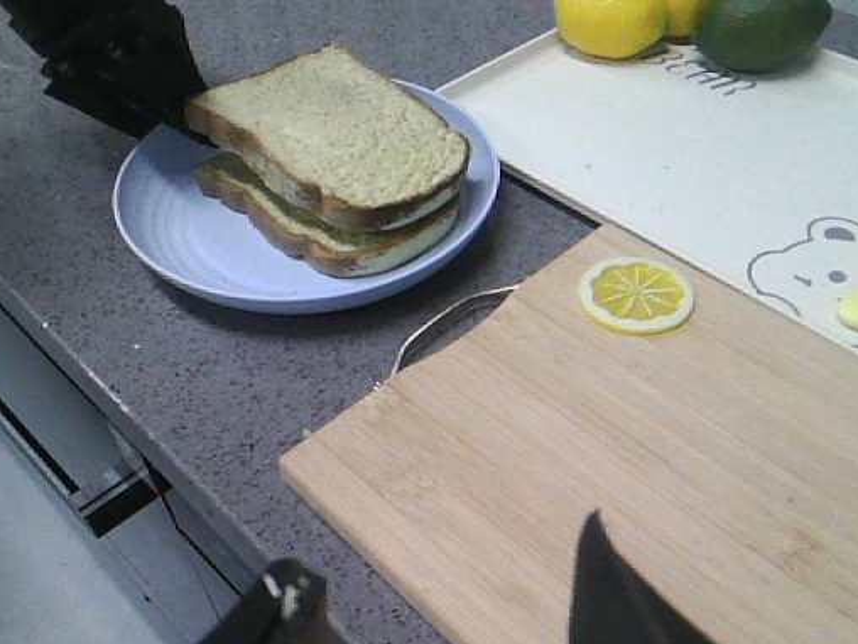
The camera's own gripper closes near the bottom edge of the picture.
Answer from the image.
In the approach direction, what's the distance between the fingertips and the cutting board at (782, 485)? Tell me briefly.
Looks like 219 mm.
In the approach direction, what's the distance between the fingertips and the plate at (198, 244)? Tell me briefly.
Looks like 387 mm.
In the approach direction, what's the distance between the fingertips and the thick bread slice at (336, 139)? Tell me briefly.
Looks like 382 mm.
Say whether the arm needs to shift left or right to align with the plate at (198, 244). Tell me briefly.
Left, no doubt.
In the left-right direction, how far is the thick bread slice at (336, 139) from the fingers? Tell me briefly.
That's 56 mm left.
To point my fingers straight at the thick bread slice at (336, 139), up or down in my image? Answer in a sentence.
Go up to aim at the thick bread slice at (336, 139).
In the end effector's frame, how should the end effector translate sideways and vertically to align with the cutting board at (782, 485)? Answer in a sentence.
It's 145 mm right and 92 mm down in the gripper's frame.
